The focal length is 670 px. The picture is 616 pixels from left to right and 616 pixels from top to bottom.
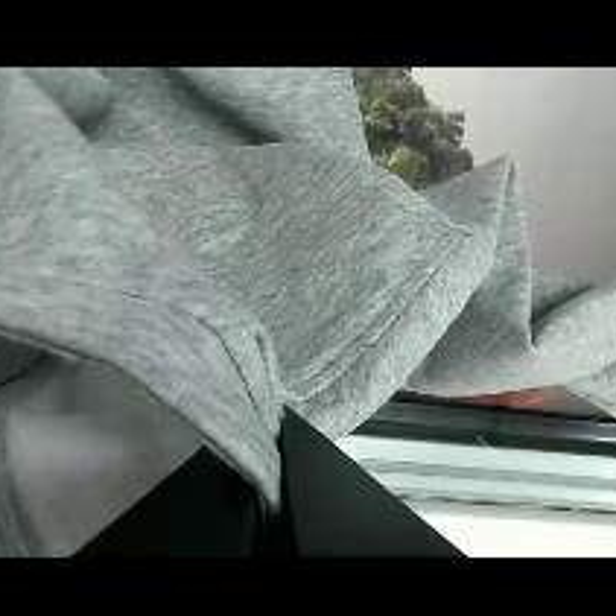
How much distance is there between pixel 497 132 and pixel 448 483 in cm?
20.3

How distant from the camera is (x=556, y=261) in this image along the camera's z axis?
389 millimetres

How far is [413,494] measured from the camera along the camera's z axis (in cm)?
40.5

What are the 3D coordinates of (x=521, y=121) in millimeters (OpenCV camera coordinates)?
(111, -97, 365)

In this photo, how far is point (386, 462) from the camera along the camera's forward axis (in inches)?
15.63

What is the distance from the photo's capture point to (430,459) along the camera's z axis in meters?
0.40

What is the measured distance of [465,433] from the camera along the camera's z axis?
402 millimetres

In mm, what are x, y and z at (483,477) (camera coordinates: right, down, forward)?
(107, 104, 412)

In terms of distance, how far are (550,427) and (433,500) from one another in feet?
0.27

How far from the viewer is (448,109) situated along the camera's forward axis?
35.0cm

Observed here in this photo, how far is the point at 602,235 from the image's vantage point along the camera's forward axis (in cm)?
39.1

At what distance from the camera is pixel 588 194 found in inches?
15.08

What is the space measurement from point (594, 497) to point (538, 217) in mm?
185

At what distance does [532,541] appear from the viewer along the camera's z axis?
425 mm

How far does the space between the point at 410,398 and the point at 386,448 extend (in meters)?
0.03

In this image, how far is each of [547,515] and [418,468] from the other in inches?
3.71

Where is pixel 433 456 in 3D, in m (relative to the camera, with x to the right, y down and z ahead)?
(0.075, 0.089, 0.402)

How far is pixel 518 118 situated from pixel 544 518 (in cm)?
24.2
